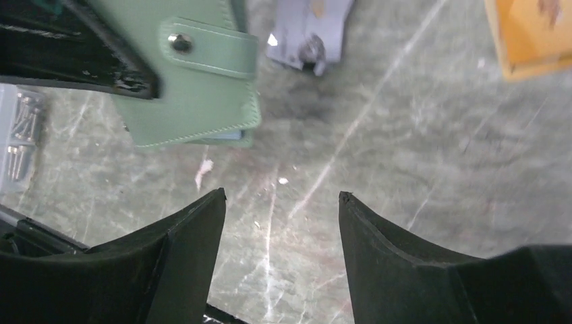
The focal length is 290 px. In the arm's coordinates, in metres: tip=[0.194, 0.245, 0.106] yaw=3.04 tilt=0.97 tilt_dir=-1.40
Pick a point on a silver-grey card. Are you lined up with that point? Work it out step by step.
Silver-grey card: at (307, 27)
Spot straight below the gripper: (329, 188)
Offset right in the picture: about -0.014 m
Offset up in the picture: about 0.133 m
Picture right, in the arm's axes = (cos(yaw), sin(yaw)) = (cos(3.04), sin(3.04)) = (-0.995, 0.101)
Picture up, in the arm's axes = (-sin(yaw), cos(yaw)) = (-0.101, -0.995)
Move = offset right * picture right + offset up * picture up = -0.014 * (-0.995, 0.101) + 0.133 * (-0.101, -0.995) = (0.000, -0.134) m
Target = tip + move = (0.194, 0.245) + (0.000, -0.134) = (0.194, 0.111) m
Length of the move = sqrt(0.000^2 + (-0.134)^2) = 0.134 m
Lined up (within 0.02 m)? 0.134 >= 0.02, so no
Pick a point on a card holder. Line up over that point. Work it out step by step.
Card holder: at (195, 94)
Spot straight below the gripper: (329, 188)
Offset right in the picture: about -0.044 m
Offset up in the picture: about 0.055 m
Picture right, in the arm's axes = (cos(yaw), sin(yaw)) = (cos(3.04), sin(3.04)) = (-0.995, 0.101)
Picture up, in the arm's axes = (-sin(yaw), cos(yaw)) = (-0.101, -0.995)
Move = offset right * picture right + offset up * picture up = -0.044 * (-0.995, 0.101) + 0.055 * (-0.101, -0.995) = (0.038, -0.059) m
Target = tip + move = (0.194, 0.245) + (0.038, -0.059) = (0.232, 0.186) m
Length of the move = sqrt(0.038^2 + (-0.059)^2) = 0.070 m
Lined up to begin with (within 0.02 m)? 0.070 >= 0.02, so no
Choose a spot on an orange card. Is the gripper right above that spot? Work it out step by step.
Orange card: at (533, 34)
Spot straight below the gripper: (329, 188)
Offset right in the picture: about 0.139 m
Offset up in the picture: about 0.104 m
Picture right, in the arm's axes = (cos(yaw), sin(yaw)) = (cos(3.04), sin(3.04)) = (-0.995, 0.101)
Picture up, in the arm's axes = (-sin(yaw), cos(yaw)) = (-0.101, -0.995)
Move = offset right * picture right + offset up * picture up = 0.139 * (-0.995, 0.101) + 0.104 * (-0.101, -0.995) = (-0.149, -0.089) m
Target = tip + move = (0.194, 0.245) + (-0.149, -0.089) = (0.045, 0.156) m
Length of the move = sqrt((-0.149)^2 + (-0.089)^2) = 0.174 m
Lined up (within 0.02 m)? 0.174 >= 0.02, so no
